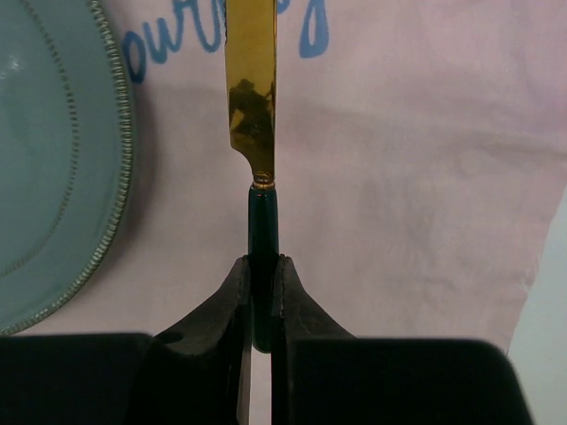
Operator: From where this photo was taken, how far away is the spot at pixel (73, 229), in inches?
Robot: 6.8
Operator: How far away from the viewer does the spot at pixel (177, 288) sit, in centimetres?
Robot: 19.5
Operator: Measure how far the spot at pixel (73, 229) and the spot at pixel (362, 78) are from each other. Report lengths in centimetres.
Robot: 15.2
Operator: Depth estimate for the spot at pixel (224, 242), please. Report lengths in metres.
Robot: 0.190
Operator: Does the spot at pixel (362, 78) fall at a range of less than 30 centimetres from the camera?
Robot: yes
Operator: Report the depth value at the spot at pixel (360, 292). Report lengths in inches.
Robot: 8.0
